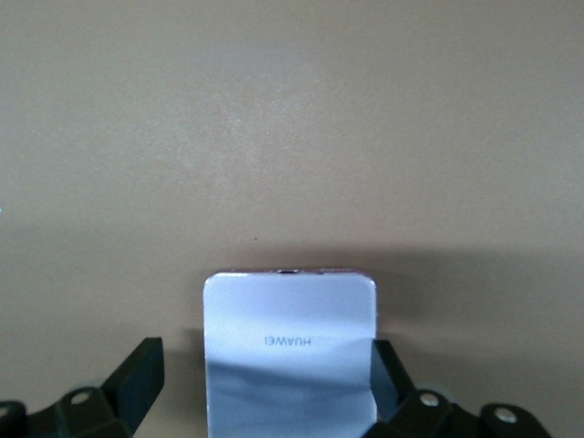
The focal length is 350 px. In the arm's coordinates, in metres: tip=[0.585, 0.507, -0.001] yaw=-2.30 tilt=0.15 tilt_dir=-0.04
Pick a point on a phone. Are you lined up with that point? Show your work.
Phone: at (291, 351)
Where the gripper would land: (270, 348)
Error right in the image ≈ 0.011 m
Error up in the image ≈ 0.004 m
Image right, in the arm's axes = (cos(yaw), sin(yaw)) = (cos(-2.30), sin(-2.30)) = (-0.666, -0.746)
Image up, in the arm's axes = (-sin(yaw), cos(yaw)) = (0.746, -0.666)
Move = error right × image right + error up × image up = 0.011 × (-0.666, -0.746) + 0.004 × (0.746, -0.666) = (-0.004, -0.011) m
Goal = tip + move = (0.585, 0.507) + (-0.004, -0.011) = (0.581, 0.496) m
Length of the move = √((-0.004)² + (-0.011)²) = 0.012 m
Lined up (within 0.02 m)? 0.012 < 0.02, so yes
